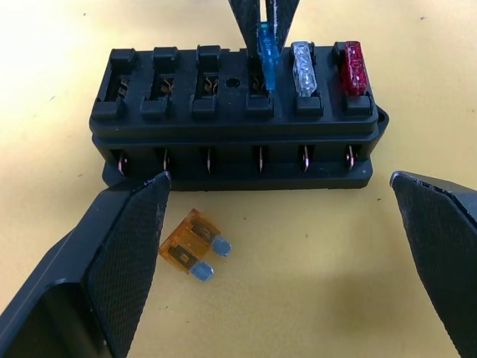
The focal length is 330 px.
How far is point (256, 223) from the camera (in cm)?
11.1
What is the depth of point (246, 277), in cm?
10.2
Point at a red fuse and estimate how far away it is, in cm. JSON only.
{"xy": [354, 69], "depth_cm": 10.2}
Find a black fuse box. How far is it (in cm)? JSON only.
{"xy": [234, 124], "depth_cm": 10.0}
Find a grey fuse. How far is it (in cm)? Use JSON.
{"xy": [304, 68], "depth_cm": 10.2}
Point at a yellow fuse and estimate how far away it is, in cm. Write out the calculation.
Position in the image: (192, 249)
Endpoints: (179, 268), (215, 227)
Apparent size = sqrt((215 - 179)**2 + (268 - 227)**2) = 55 px
Physical size ~ 1.7 cm
Distance from the camera = focal length * physical size / apparent size = 330 * 1.7 / 55 = 10.2 cm
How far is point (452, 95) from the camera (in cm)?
13.5
